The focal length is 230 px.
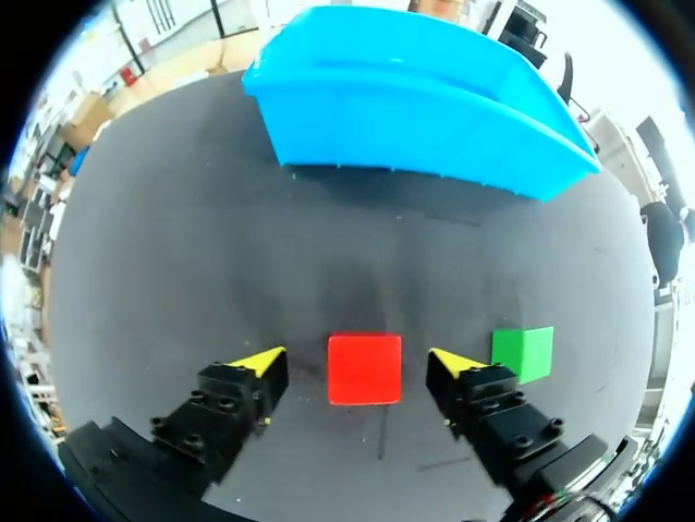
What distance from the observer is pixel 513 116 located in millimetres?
72

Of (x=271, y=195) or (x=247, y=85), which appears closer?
(x=247, y=85)

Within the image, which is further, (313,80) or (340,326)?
(340,326)

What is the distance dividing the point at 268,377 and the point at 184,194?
0.444 feet

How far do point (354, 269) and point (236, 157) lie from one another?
115 millimetres

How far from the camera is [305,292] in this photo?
11.9 cm

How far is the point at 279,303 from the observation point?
0.383ft

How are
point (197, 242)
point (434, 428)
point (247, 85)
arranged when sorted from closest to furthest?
point (247, 85) < point (434, 428) < point (197, 242)

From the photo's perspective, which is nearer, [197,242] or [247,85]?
[247,85]

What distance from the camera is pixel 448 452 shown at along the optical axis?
9.6cm

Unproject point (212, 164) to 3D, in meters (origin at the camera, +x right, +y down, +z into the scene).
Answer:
(-0.098, -0.070, 0.135)

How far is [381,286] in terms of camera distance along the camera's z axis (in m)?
0.12

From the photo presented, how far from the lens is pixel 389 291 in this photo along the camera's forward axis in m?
0.12

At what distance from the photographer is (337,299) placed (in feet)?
0.39

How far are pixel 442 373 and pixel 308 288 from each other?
0.08 meters

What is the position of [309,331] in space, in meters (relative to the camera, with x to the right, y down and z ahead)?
(-0.020, 0.036, 0.114)

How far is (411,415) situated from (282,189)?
0.15m

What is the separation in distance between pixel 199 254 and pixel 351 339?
0.344ft

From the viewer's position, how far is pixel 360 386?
81 millimetres

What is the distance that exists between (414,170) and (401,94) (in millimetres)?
65

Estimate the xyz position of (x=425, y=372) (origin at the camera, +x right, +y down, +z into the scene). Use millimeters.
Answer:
(42, 61, 110)

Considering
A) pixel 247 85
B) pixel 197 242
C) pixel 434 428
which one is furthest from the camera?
pixel 197 242

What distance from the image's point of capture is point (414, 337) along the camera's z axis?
11.4cm
